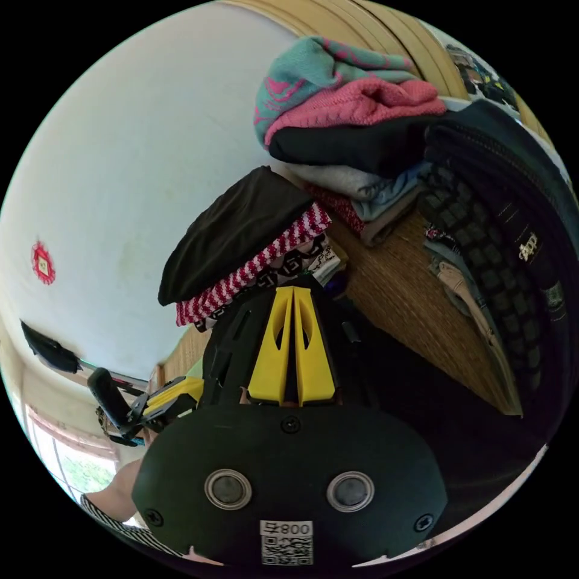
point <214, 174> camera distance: 38.6 cm.
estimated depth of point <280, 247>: 18.4 cm.
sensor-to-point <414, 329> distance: 21.3 cm.
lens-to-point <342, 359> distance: 7.0 cm.
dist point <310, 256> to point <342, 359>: 15.9 cm.
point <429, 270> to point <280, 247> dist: 24.5 cm.
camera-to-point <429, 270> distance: 22.2 cm.
